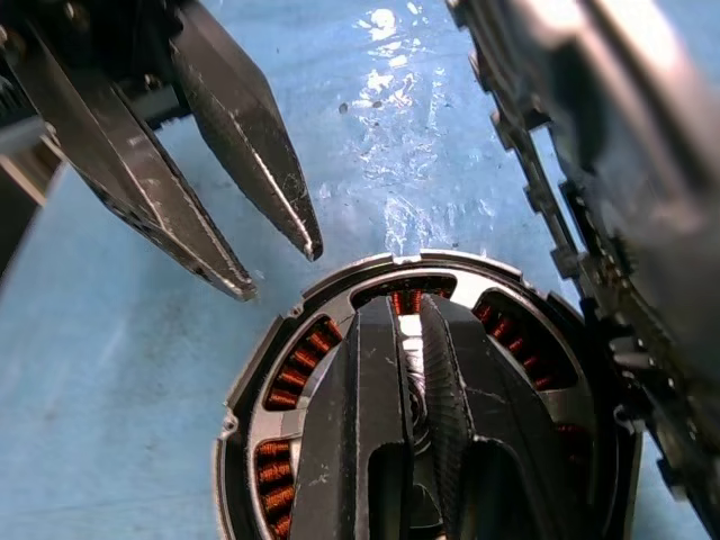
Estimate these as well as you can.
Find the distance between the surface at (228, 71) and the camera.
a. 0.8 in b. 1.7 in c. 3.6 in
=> c
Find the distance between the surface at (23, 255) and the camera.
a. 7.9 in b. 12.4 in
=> a
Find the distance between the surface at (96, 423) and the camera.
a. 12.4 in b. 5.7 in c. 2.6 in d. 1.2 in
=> b
